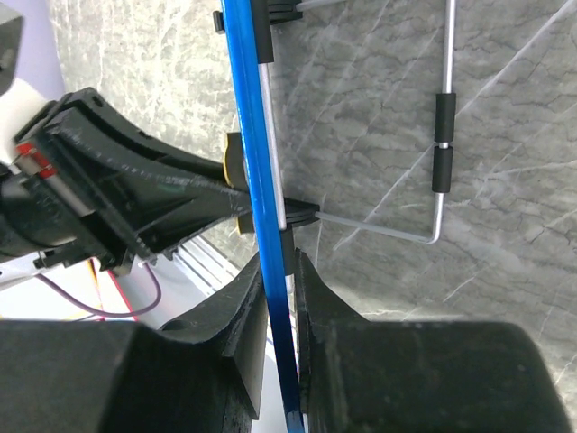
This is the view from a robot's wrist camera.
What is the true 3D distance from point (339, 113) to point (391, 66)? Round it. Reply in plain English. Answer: The direct distance between point (339, 113) and point (391, 66) works out to 0.05 meters.
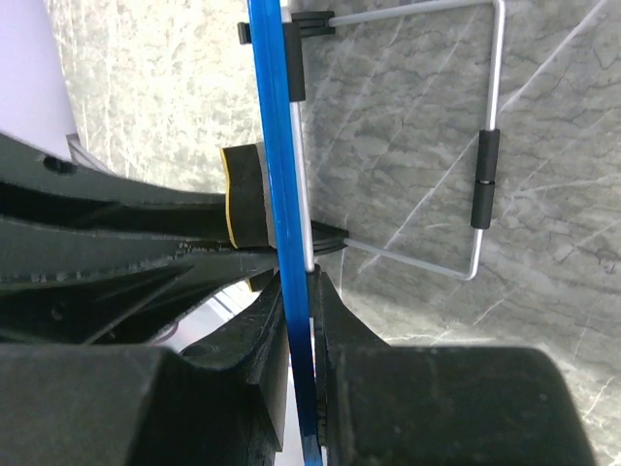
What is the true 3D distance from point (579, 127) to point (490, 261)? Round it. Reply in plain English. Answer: The direct distance between point (579, 127) and point (490, 261) works out to 0.09 meters.
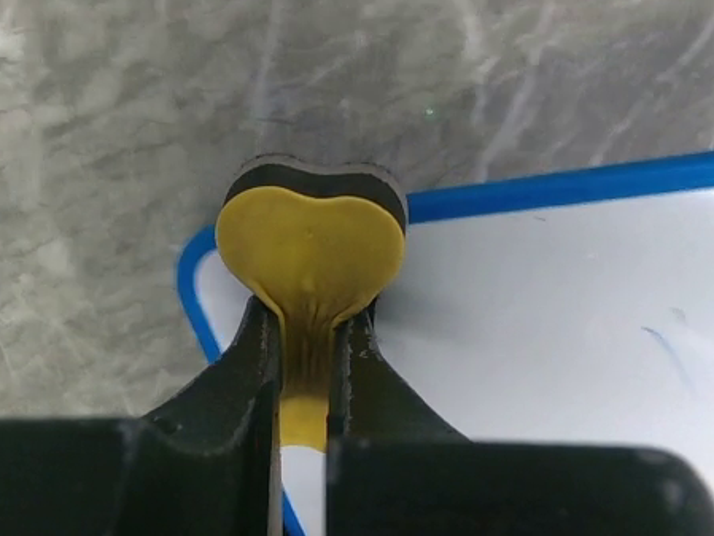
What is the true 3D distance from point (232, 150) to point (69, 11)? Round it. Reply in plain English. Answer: The direct distance between point (232, 150) and point (69, 11) works out to 0.05 meters.
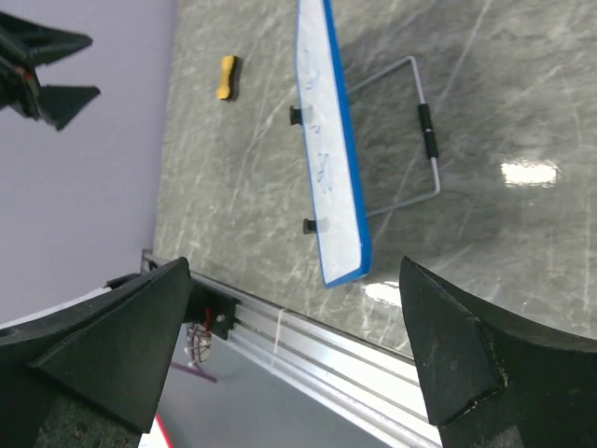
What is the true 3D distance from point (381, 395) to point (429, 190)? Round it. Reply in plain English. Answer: The direct distance between point (381, 395) and point (429, 190) works out to 0.22 meters.
